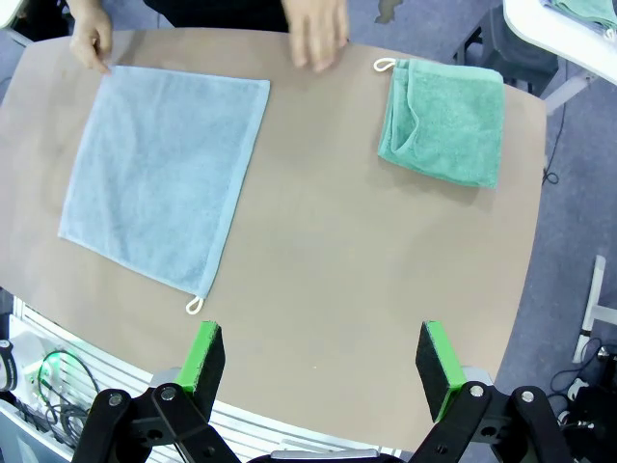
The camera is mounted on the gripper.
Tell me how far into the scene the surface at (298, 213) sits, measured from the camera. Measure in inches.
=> Estimated at 19.5 inches.
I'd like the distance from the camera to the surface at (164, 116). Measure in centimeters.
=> 52.7 centimeters from the camera.
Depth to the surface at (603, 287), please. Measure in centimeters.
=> Close to 122.6 centimeters.
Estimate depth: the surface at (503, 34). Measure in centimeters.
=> Roughly 91.4 centimeters from the viewpoint.
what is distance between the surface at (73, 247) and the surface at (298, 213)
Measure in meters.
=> Estimated: 0.423 meters.
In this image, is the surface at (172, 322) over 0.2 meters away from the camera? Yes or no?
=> yes
